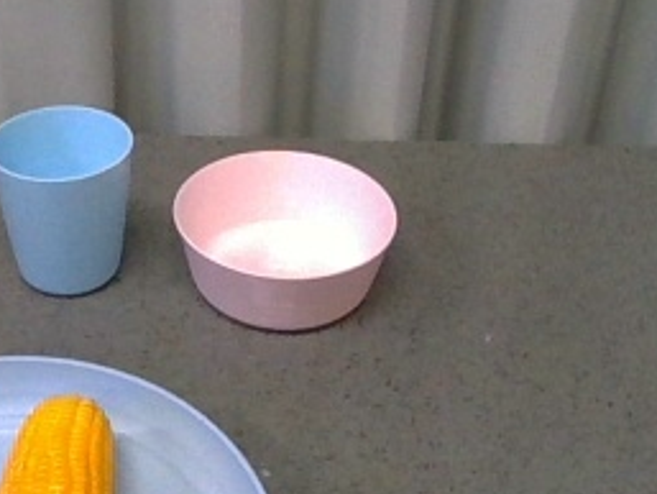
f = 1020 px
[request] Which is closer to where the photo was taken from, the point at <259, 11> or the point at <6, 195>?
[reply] point at <6, 195>
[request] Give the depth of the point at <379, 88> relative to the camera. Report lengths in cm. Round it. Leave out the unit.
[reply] 71
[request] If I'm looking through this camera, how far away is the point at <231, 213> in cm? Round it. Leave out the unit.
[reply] 59
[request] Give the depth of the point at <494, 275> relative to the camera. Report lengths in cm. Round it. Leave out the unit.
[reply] 59
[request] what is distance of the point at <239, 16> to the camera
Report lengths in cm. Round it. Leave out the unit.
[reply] 66
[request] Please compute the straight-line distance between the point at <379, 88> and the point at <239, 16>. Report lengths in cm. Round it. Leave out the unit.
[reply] 11
